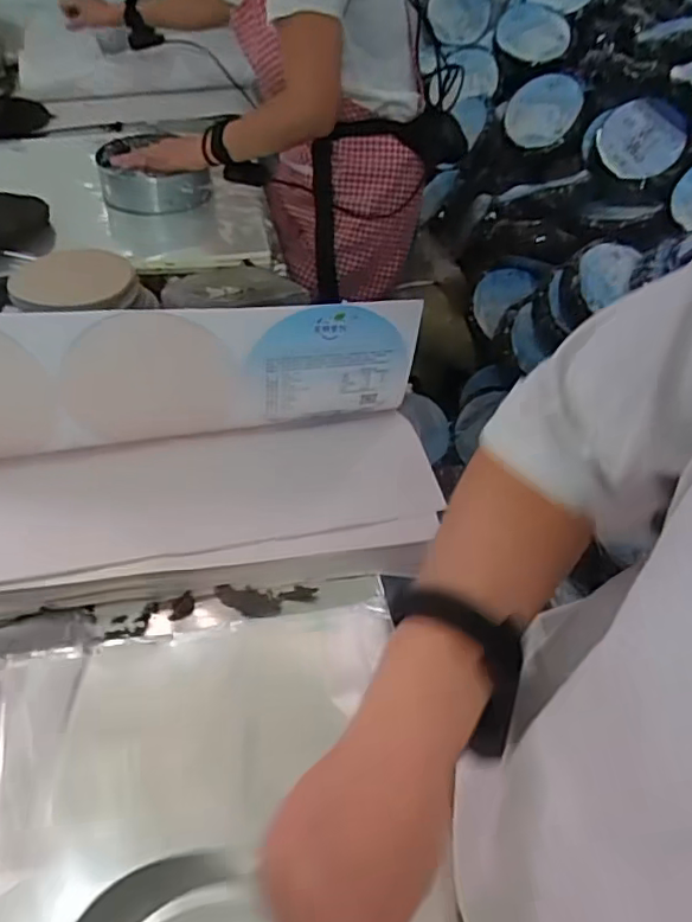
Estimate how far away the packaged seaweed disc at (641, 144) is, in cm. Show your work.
Edges: (595, 139), (687, 139)
Physical span ~ 15.2 cm
Apparent span = 687 - 595 = 92 px
Focal length ~ 690 px
Distance = focal length * physical span / apparent span = 690 * 15.2 / 92 = 114.0 cm
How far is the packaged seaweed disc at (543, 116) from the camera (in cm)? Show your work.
Edges: (505, 111), (581, 111)
Physical span ~ 14.3 cm
Apparent span = 581 - 505 = 76 px
Distance = focal length * physical span / apparent span = 690 * 14.3 / 76 = 129.8 cm
